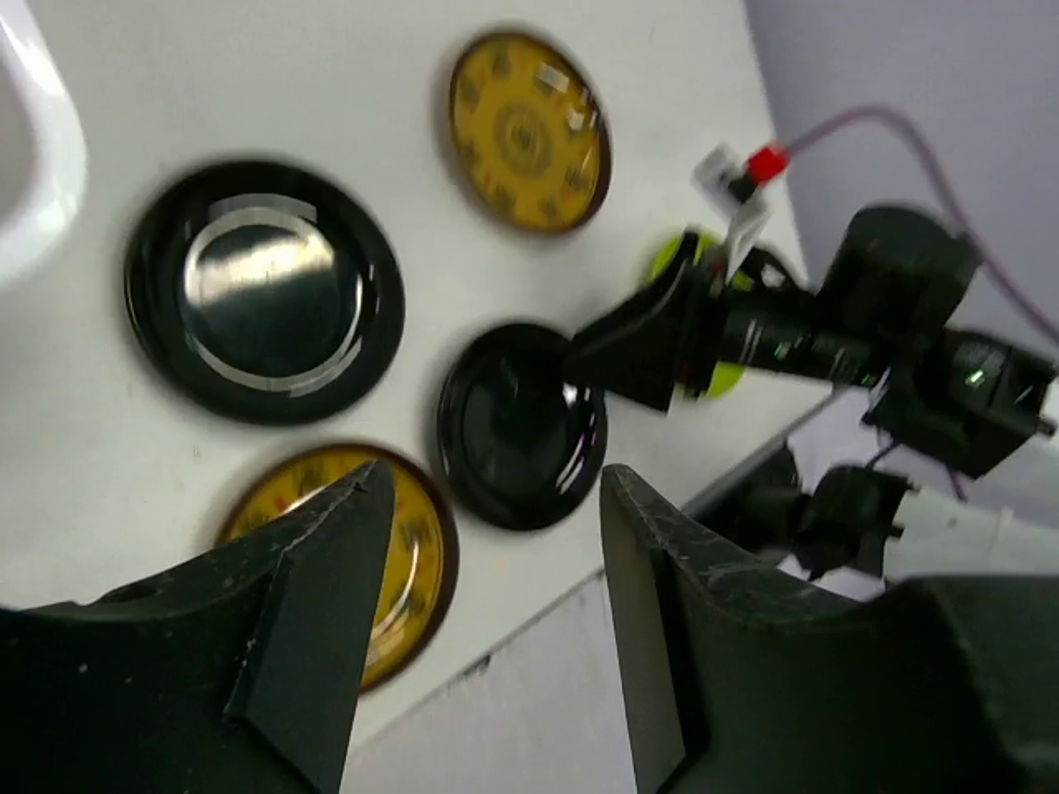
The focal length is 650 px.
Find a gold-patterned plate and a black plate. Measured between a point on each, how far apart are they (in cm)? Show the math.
Gold-patterned plate: pixel (531, 139), depth ≈ 48.5 cm
Black plate: pixel (520, 434), depth ≈ 46.7 cm
Gap across the image ≈ 21.9 cm
Depth gap = 48.5 - 46.7 = 1.8 cm
Distance = √(gap across the image² + depth gap²) = √(21.9² + 1.8²) = 22.0 cm
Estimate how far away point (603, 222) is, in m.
0.533
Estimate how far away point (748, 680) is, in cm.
5.3
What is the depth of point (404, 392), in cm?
41.8
